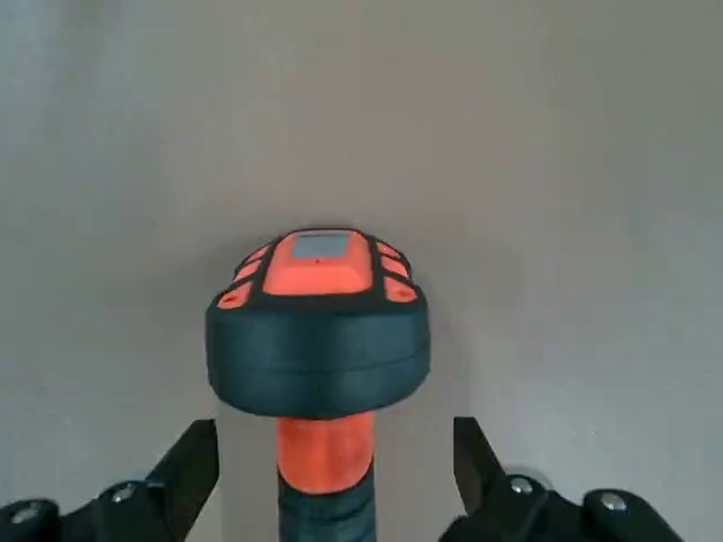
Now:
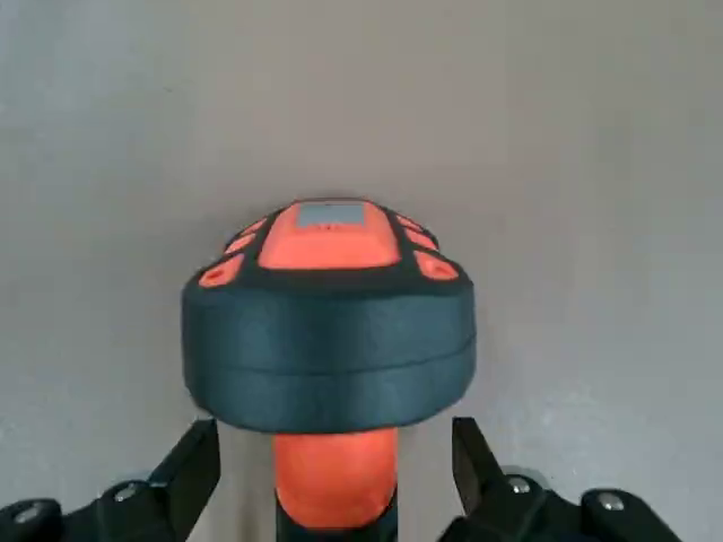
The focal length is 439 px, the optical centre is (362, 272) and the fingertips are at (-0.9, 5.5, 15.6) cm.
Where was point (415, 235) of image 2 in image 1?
[389, 261]
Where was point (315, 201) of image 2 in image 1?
[309, 231]
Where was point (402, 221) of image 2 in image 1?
[381, 248]
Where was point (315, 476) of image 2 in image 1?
[307, 455]
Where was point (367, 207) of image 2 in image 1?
[353, 237]
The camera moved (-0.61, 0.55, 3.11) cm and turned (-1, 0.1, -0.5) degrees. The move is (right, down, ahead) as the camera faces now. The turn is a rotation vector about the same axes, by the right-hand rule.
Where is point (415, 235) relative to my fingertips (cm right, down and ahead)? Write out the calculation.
Same point in image 1: (389, 261)
Lens distortion: small
Corrected for the turn = (389, 261) rotated by (1, -0.1, 0.5) degrees = (388, 254)
Parallax in x = 388 - 415 = -27 px
Pixels from centre = 388 - 362 = 26 px
Depth = (focal length * move right - pixels from centre * move ahead) / parallax = (439 * (-0.61) - 26 * 3.11) / (-27) = (-267.79 - 80.86) / (-27) = -348.65 / (-27) = 12.9 cm
Right of the camera = (x - centre x) * depth / focal length = (415 - 362) * 12.9 / 439 = 1.6 cm
Down from the camera = (y - centre y) * depth / focal length = (235 - 272) * 12.9 / 439 = -1.1 cm
From the fingertips = (right, down, depth) - fingertips = (1.6, -1.1, 12.9) - (-0.9, 5.5, 15.6) = (2.5, -6.6, -2.7) cm
Between the fingers? no
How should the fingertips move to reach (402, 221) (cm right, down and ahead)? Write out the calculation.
Same point in image 1: (381, 248)
Lens distortion: small
Corrected for the turn = (381, 248) rotated by (1, -0.1, 0.5) degrees = (380, 240)
Parallax in x = 380 - 402 = -22 px
Pixels from centre = 380 - 362 = 18 px
Depth = (focal length * move right - pixels from centre * move ahead) / parallax = (439 * (-0.61) - 18 * 3.11) / (-22) = (-267.79 - 55.98) / (-22) = -323.77 / (-22) = 14.7 cm
Right of the camera = (x - centre x) * depth / focal length = (402 - 362) * 14.7 / 439 = 1.3 cm
Down from the camera = (y - centre y) * depth / focal length = (221 - 272) * 14.7 / 439 = -1.7 cm
From the fingertips = (right, down, depth) - fingertips = (1.3, -1.7, 14.7) - (-0.9, 5.5, 15.6) = (2.2, -7.2, -0.9) cm
Between the fingers? no
